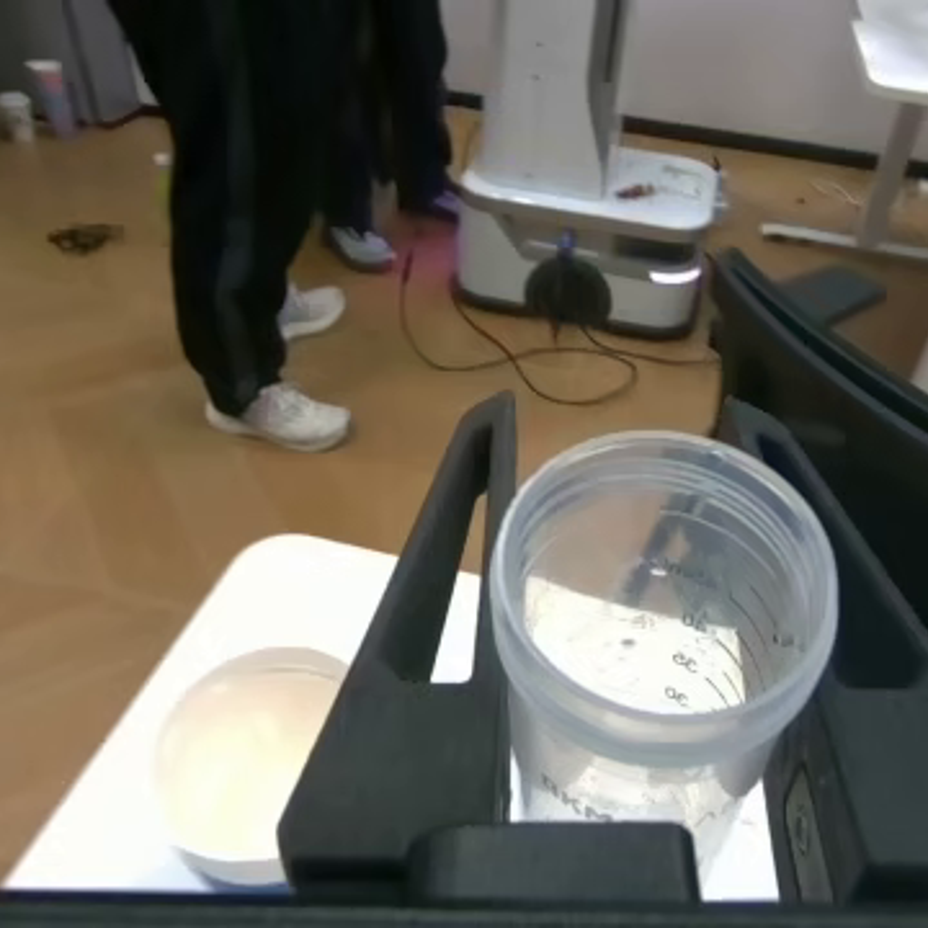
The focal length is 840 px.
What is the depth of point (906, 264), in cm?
235.9
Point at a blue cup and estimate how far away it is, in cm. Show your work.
Location: (248, 759)
Edge pixels: (203, 872), (269, 647)
Size in pixels = √((269 - 203)² + (872 - 647)²) = 234 px
Actual size ≈ 7.3 cm
Depth = focal length · actual size / size in pixels = 840 · 7.3 / 234 = 26.2 cm
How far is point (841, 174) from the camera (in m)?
2.897
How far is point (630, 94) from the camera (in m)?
2.955
